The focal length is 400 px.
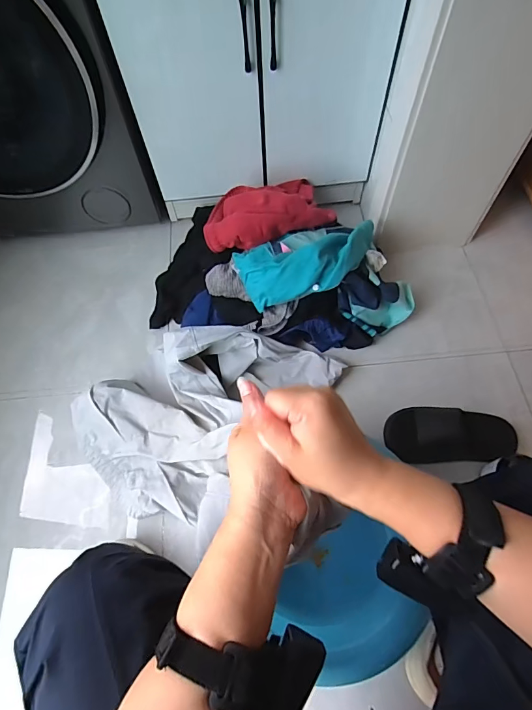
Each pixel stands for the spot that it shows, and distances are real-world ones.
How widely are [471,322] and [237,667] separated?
3.170ft

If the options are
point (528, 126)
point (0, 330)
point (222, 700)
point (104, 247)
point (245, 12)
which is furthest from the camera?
point (104, 247)

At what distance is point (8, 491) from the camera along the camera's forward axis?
84.2cm

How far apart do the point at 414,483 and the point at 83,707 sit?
273 mm

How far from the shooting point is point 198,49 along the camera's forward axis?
91.9cm

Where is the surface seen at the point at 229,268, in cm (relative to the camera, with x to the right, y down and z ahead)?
(-8.4, -19.8, 90.9)

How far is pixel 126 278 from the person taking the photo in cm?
111.4

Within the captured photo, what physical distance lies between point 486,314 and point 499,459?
407mm

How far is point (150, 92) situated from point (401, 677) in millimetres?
1329

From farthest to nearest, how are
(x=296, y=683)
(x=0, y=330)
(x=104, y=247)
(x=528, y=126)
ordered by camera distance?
(x=104, y=247) > (x=0, y=330) > (x=528, y=126) > (x=296, y=683)

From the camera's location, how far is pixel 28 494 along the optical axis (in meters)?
0.84

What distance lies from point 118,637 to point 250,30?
93.9cm

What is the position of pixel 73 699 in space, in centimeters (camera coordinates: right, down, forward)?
(-13.0, 23.3, 26.9)

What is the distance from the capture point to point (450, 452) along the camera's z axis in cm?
80.3

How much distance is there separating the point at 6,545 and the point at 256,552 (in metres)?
0.77

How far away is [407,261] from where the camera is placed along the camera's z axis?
3.218ft

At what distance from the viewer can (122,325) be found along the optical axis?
102.9 cm

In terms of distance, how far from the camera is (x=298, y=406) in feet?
0.97

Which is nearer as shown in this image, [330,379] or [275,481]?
[275,481]

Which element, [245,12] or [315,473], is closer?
[315,473]

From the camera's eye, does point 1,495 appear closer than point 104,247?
Yes

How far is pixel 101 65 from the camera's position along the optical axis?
2.551 ft

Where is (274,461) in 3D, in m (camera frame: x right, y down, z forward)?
(0.007, 0.082, 0.307)
